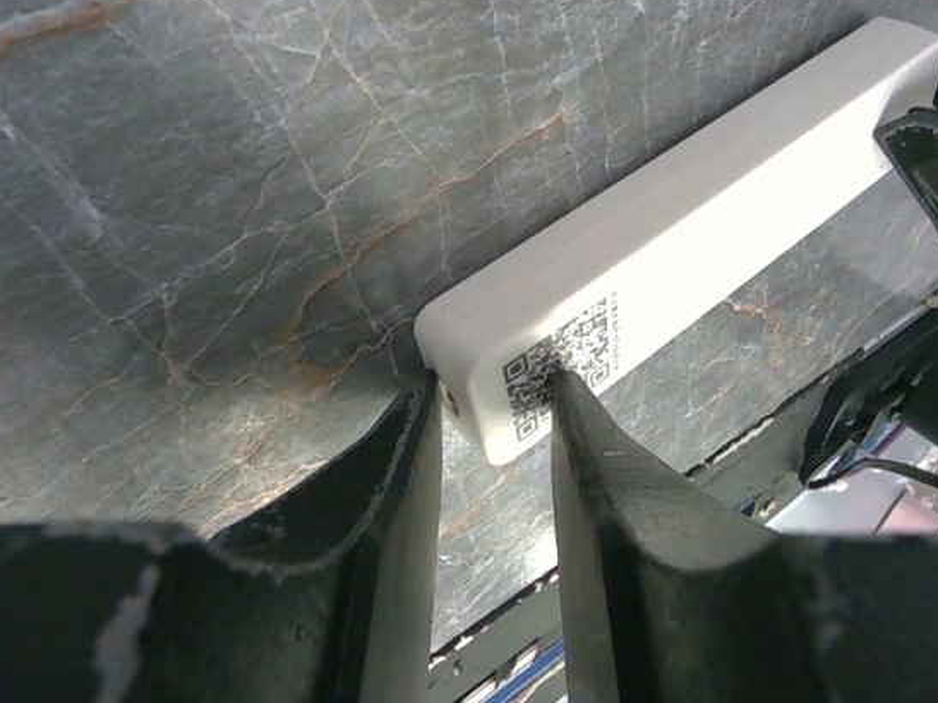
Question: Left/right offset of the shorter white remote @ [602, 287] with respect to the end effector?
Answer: 2.0 cm to the right.

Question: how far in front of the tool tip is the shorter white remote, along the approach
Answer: 0.9 cm.

